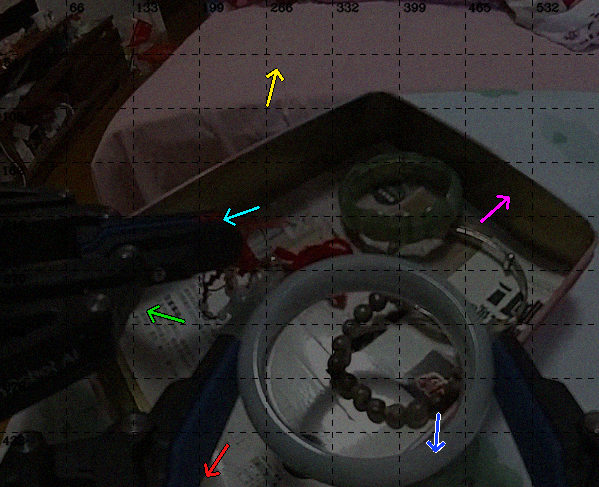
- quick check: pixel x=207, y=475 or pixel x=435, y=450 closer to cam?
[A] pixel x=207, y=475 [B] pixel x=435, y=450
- [B] pixel x=435, y=450
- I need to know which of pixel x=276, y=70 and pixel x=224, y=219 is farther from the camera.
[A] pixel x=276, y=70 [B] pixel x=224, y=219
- [A] pixel x=276, y=70
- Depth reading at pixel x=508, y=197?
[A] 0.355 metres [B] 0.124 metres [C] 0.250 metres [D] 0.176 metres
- [D] 0.176 metres
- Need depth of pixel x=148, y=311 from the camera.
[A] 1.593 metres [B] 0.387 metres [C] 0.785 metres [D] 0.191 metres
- [D] 0.191 metres
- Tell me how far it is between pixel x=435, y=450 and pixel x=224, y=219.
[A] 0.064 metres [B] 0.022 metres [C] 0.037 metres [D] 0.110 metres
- [D] 0.110 metres
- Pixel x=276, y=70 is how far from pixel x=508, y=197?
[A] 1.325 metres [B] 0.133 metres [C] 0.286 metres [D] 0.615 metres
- [D] 0.615 metres
